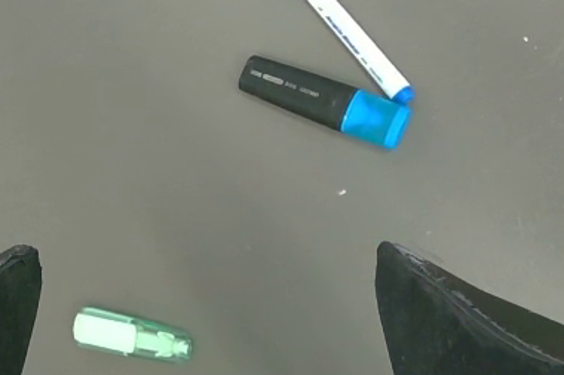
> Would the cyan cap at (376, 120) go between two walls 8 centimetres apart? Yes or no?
yes
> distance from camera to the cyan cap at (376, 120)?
about 33 centimetres
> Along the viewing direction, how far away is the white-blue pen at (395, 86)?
about 33 centimetres
